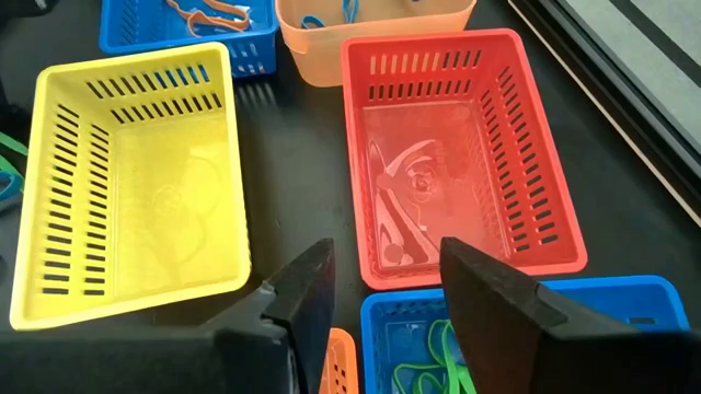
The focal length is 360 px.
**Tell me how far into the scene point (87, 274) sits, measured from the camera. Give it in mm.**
208 mm, roughly.

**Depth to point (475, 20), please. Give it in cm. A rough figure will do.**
30 cm, roughly.

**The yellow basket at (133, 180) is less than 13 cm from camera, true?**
nope

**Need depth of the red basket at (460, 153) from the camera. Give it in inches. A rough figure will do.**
10 in.

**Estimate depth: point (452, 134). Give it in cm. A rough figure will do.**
The camera is 26 cm from point (452, 134).

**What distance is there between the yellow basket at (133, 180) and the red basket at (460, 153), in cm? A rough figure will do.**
I'd say 23 cm.

